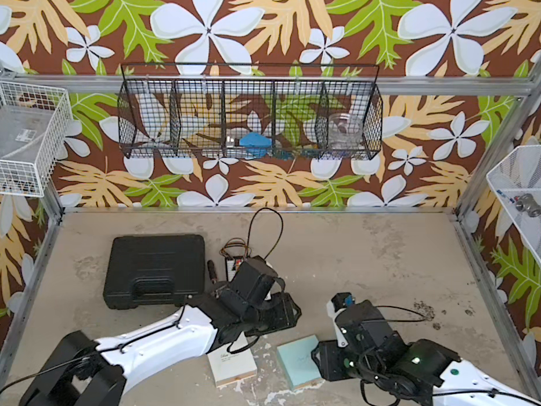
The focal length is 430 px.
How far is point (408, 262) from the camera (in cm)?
113.5
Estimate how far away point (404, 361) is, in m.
0.582
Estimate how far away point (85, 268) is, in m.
1.106
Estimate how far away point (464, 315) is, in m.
1.020
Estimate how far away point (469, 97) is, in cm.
99.6
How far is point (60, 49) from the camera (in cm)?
89.7
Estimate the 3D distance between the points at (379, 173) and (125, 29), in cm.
73.4
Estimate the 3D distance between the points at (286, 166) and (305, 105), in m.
0.215
